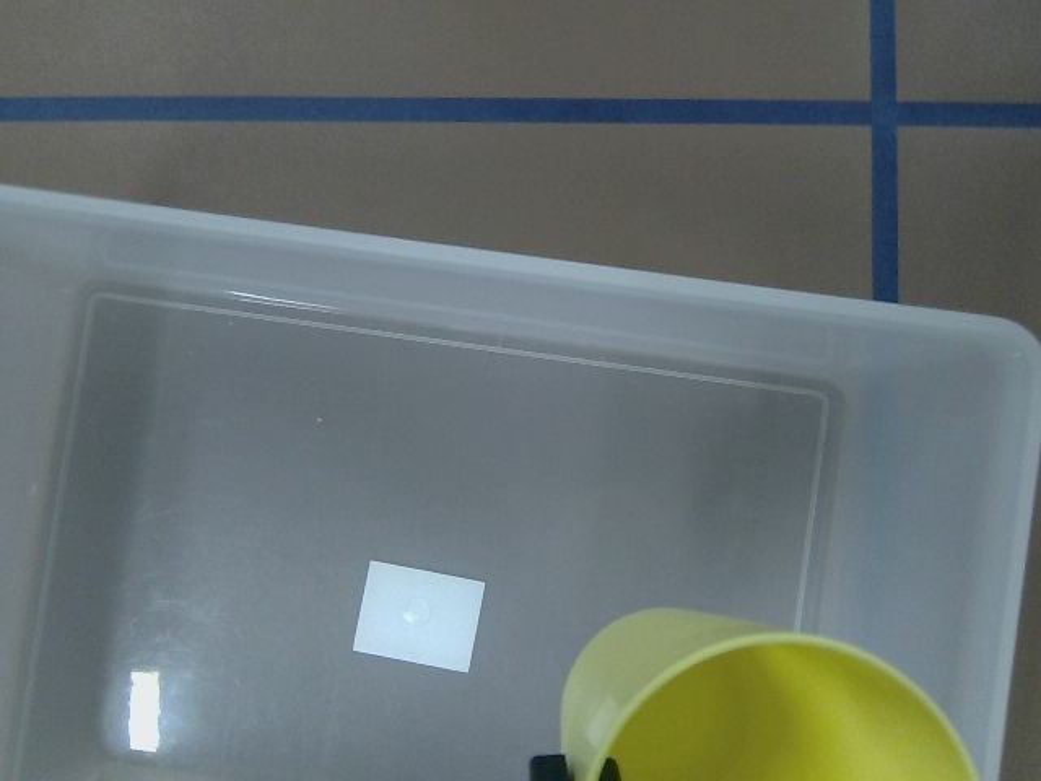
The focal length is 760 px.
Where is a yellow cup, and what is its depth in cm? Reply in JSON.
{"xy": [765, 708], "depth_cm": 21.4}
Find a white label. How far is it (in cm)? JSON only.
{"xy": [420, 615], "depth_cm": 28.7}
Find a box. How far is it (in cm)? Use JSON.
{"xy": [490, 270], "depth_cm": 19.6}
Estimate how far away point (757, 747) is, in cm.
21.6
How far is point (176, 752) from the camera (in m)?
0.28
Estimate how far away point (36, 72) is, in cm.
30.0
